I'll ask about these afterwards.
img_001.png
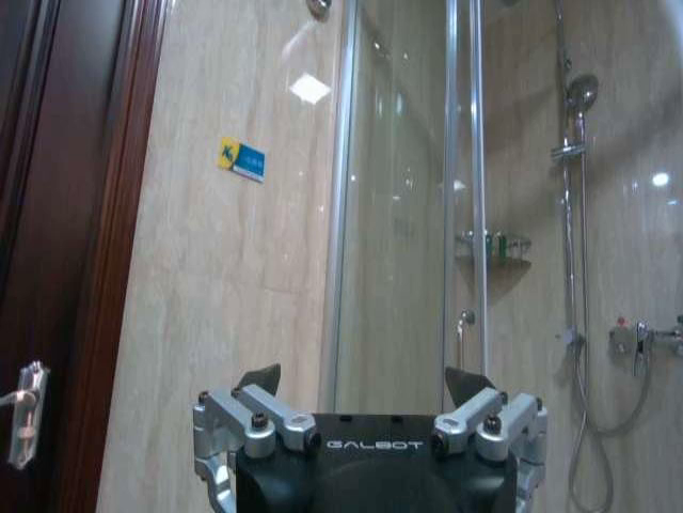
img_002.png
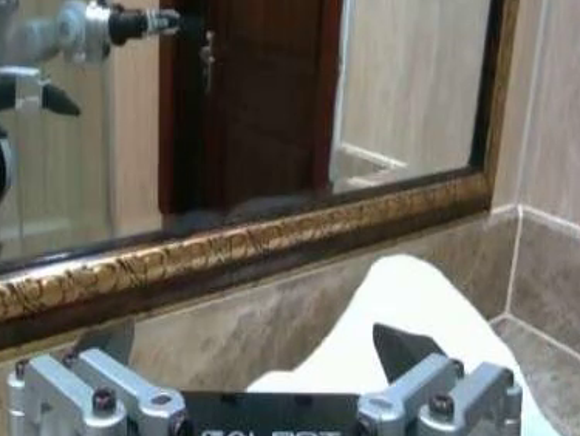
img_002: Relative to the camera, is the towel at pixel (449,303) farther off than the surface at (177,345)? yes
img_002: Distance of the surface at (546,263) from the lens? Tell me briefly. Approximately 696 mm.
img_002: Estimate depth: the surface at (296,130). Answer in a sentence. The camera is 1135 mm from the surface at (296,130).
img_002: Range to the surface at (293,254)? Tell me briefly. 468 mm or so.
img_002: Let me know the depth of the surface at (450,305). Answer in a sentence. The surface at (450,305) sits about 486 mm away.
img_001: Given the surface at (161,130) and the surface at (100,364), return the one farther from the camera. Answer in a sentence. The more distant is the surface at (161,130).
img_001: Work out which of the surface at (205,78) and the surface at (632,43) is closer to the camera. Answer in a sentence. The surface at (205,78) is the nearer one.
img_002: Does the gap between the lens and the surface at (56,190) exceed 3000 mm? no
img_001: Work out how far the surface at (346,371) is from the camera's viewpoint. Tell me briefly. Close to 931 mm.
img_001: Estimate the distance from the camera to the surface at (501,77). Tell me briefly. Approximately 1604 mm.
